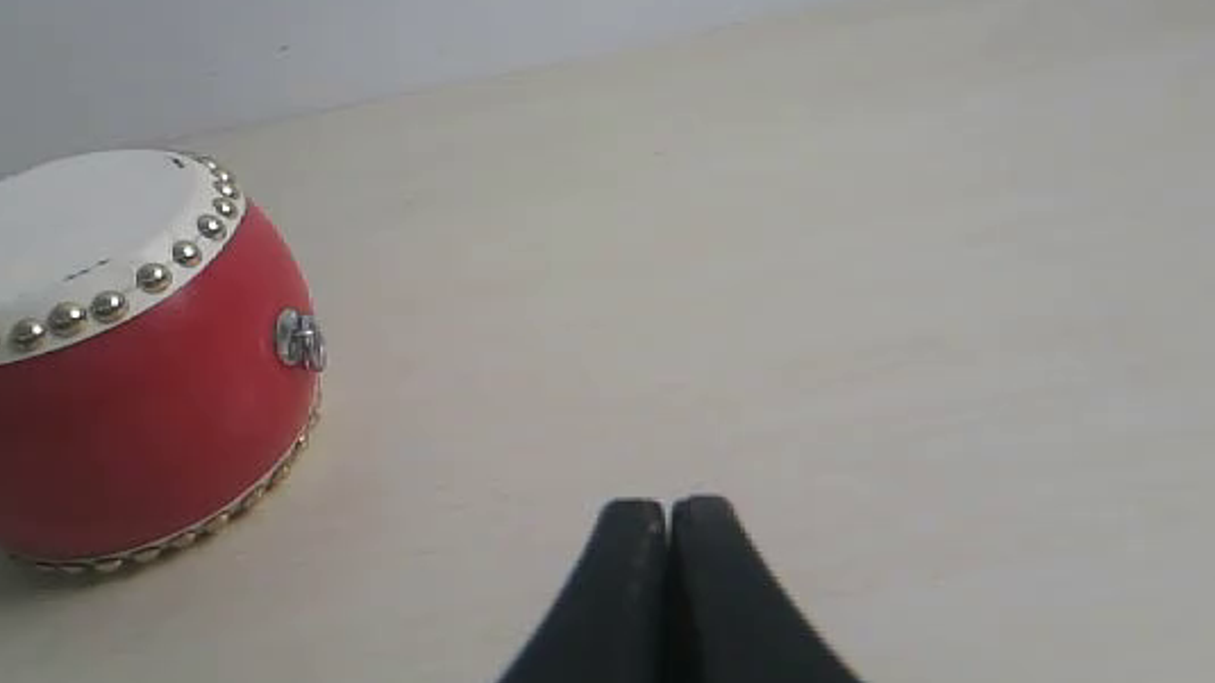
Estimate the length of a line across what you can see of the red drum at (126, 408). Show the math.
True span: about 14.1 cm
Endpoints: (126, 153), (126, 563)
Span in pixels = 563 - 153 = 410 px
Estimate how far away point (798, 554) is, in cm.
34.2
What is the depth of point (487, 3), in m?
0.63
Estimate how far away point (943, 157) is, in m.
0.51
